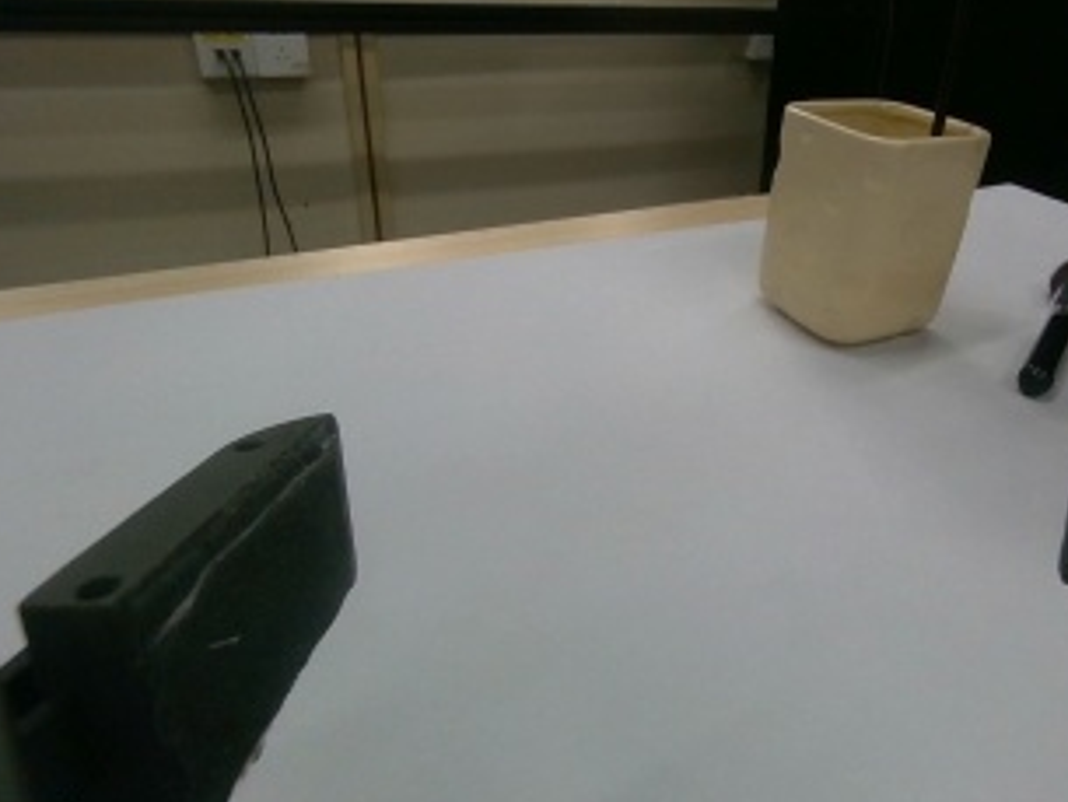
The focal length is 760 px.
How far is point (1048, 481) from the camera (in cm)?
31.0
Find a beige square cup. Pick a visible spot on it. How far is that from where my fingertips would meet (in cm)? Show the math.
Where the fingertips would meet: at (700, 437), depth ~ 11.2 cm
Beige square cup: at (873, 183), depth ~ 34.6 cm
Ahead = object depth - fingertip depth = 34.6 - 11.2 = 23.4 cm
Right of the fingertips ~ 10.2 cm
Down from the fingertips ~ -10.2 cm
Total distance = sqrt(ahead**2 + right**2 + down**2) = sqrt(23.4**2 + 10.2**2 + (-10.2)**2) = 27.5 cm
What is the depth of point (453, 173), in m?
1.565
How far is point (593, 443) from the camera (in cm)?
31.1
